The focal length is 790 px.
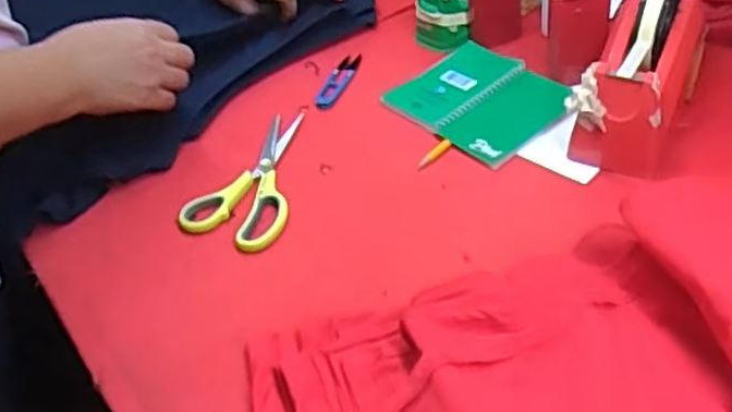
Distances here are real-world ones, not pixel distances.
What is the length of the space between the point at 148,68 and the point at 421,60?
0.290 meters

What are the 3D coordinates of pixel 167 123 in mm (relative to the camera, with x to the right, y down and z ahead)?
(-189, -79, 756)

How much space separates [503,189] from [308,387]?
25.7 cm

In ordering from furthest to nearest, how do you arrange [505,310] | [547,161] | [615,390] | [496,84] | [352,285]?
[496,84] → [547,161] → [352,285] → [505,310] → [615,390]

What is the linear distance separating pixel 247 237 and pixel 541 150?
0.273 meters

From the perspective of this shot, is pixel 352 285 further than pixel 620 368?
Yes

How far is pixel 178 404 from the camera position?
0.552 meters

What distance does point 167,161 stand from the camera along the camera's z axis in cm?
76.3

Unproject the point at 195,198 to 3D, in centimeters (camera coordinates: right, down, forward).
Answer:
(-15.1, -0.6, 70.2)

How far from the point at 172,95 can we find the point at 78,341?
24.3 centimetres

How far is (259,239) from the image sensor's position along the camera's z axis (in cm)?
66.4

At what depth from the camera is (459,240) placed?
0.647 meters

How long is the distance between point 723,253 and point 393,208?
0.277 meters

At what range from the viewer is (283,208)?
68.7 cm

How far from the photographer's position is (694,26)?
0.696 meters

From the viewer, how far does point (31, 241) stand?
2.286 ft

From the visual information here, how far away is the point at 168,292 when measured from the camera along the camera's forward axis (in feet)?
2.088

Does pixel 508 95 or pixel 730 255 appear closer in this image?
pixel 730 255

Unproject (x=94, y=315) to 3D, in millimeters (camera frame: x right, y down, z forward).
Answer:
(-209, 84, 616)

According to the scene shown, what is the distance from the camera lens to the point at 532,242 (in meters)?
0.636

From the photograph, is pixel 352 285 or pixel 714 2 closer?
pixel 352 285

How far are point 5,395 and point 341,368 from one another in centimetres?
42.3

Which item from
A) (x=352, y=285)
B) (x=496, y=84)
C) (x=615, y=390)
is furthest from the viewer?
(x=496, y=84)
